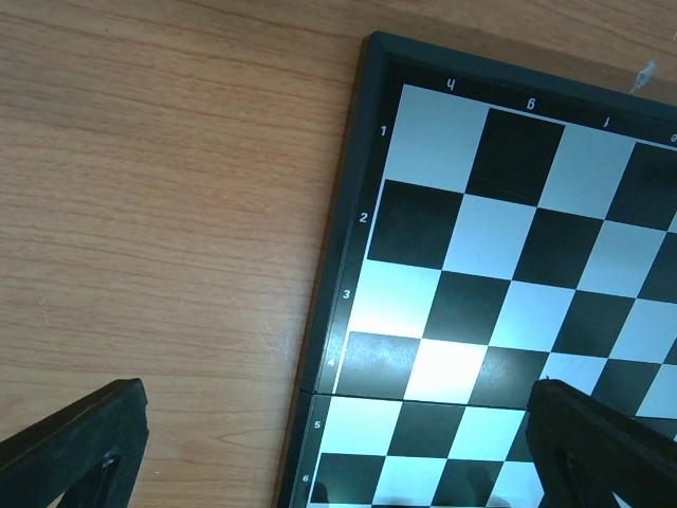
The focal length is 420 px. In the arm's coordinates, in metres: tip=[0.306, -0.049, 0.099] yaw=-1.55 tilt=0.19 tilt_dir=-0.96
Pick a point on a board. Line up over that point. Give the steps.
Board: pixel (501, 249)
Going straight down, the gripper lands at: (306, 271)
Error right in the picture ~ 0.078 m
Error up in the picture ~ 0.012 m
Picture right, in the arm's axes = (cos(yaw), sin(yaw)) = (cos(-1.55), sin(-1.55)) = (0.021, -1.000)
Picture up, in the arm's axes = (-sin(yaw), cos(yaw)) = (1.000, 0.021)
Move = error right * picture right + error up * picture up = 0.078 * (0.021, -1.000) + 0.012 * (1.000, 0.021) = (0.014, -0.078) m
Goal = tip + move = (0.306, -0.049) + (0.014, -0.078) = (0.320, -0.127) m
Distance to move = sqrt(0.014**2 + (-0.078)**2) = 0.079 m
Lined up already (within 0.02 m)? 0.079 >= 0.02, so no
